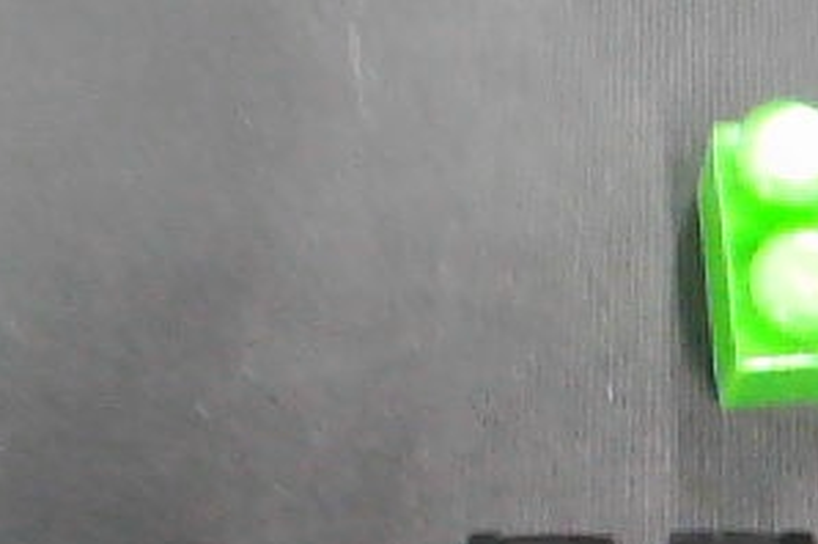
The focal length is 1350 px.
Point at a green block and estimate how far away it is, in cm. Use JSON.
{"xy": [786, 270], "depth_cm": 31.0}
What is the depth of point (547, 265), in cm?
36.5
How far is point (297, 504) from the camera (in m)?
0.334
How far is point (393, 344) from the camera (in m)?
0.352
